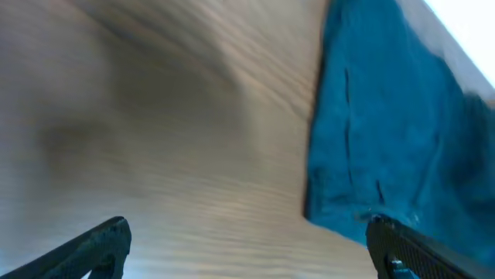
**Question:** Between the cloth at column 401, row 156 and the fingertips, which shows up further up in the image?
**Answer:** the cloth at column 401, row 156

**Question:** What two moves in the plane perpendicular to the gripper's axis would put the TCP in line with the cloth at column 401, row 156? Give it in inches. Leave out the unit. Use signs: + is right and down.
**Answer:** +9.4, +4.9

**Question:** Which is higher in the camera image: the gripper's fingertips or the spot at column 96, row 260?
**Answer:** the gripper's fingertips

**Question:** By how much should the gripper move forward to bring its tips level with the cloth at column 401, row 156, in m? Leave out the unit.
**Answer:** 0.273

